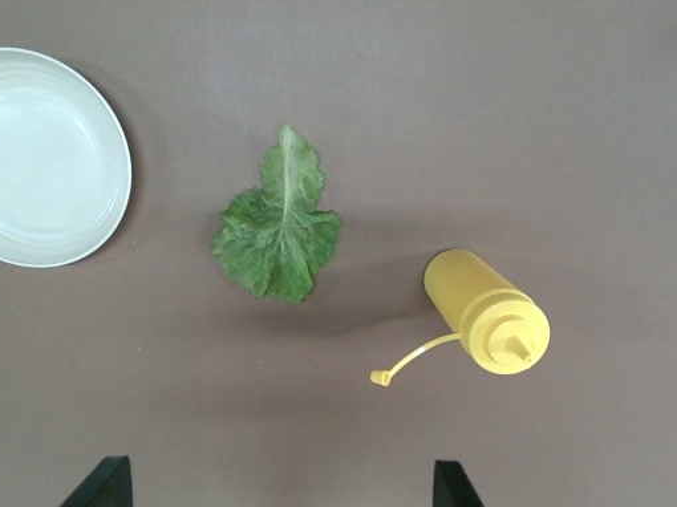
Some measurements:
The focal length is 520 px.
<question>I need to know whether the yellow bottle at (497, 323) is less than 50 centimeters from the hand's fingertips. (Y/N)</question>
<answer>Y.</answer>
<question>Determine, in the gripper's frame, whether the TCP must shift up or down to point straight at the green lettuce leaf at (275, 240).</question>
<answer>Up.</answer>
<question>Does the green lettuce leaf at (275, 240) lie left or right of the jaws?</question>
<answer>Left.</answer>
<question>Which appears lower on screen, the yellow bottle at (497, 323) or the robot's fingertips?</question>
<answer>The robot's fingertips.</answer>
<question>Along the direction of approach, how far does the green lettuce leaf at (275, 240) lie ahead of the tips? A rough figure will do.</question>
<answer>Around 36 centimeters.</answer>
